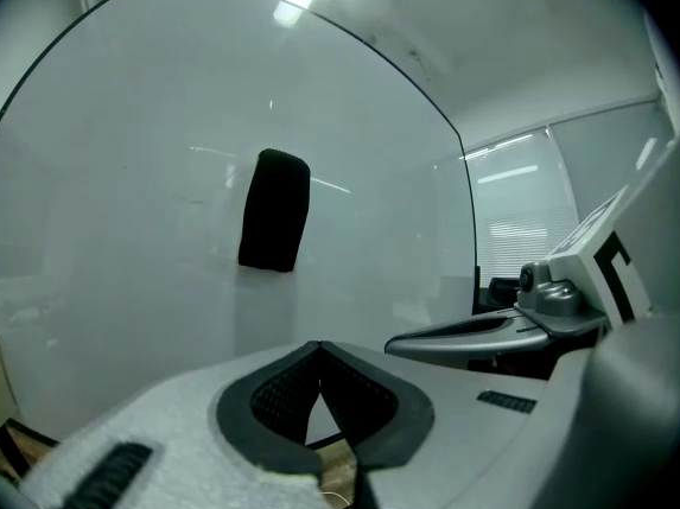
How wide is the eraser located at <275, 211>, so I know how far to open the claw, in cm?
6.3 cm
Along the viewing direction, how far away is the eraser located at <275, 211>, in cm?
17.1 cm
